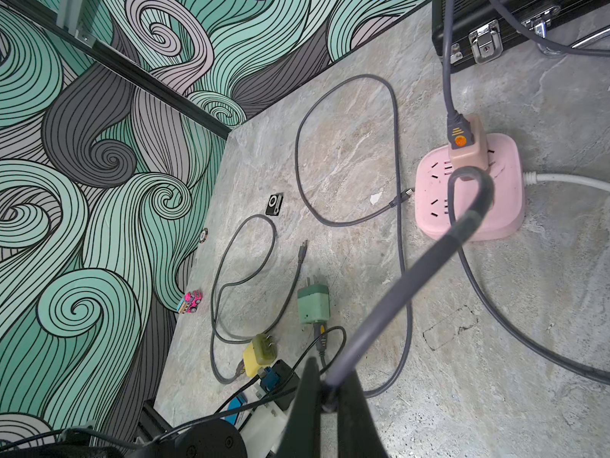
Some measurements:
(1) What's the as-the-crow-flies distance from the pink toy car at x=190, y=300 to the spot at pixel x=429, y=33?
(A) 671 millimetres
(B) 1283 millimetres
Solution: (A)
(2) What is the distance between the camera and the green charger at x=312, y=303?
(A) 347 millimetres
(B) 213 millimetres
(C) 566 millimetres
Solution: (A)
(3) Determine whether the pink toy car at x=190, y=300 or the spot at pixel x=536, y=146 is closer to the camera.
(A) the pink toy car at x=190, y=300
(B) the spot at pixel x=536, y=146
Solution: (B)
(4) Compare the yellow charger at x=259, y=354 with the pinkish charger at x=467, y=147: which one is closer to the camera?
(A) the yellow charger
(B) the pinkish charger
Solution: (B)
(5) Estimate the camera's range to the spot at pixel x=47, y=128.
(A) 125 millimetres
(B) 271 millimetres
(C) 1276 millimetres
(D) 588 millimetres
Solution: (D)
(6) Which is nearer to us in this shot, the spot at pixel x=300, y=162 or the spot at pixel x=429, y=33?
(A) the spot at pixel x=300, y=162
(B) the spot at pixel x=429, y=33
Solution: (B)
